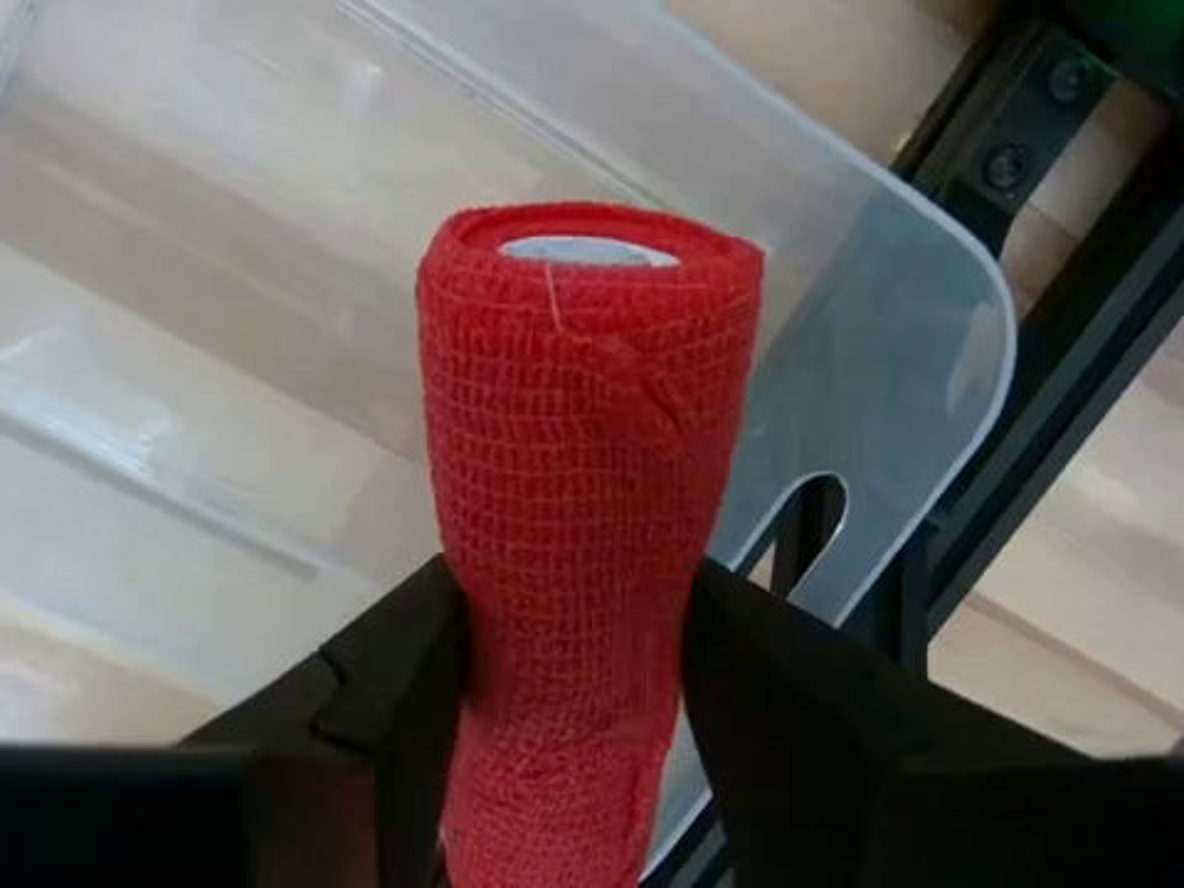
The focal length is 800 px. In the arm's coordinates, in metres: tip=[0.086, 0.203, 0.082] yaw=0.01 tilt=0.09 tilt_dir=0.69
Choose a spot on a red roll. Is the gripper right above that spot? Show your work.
Red roll: pixel (585, 445)
Going straight down, the gripper lands at: (573, 586)
Offset right in the image ≈ -0.004 m
Offset up in the image ≈ 0.027 m
Image right, in the arm's axes = (cos(yaw), sin(yaw)) = (cos(0.01), sin(0.01)) = (1.000, 0.010)
Image up, in the arm's axes = (-sin(yaw), cos(yaw)) = (-0.010, 1.000)
Move = offset right × image right + offset up × image up = -0.004 × (1.000, 0.010) + 0.027 × (-0.010, 1.000) = (-0.004, 0.027) m
Target = tip + move = (0.086, 0.203) + (-0.004, 0.027) = (0.082, 0.230) m
Distance to move = √((-0.004)² + 0.027²) = 0.027 m
Lined up (within 0.02 m)? 0.027 ≥ 0.02, so no
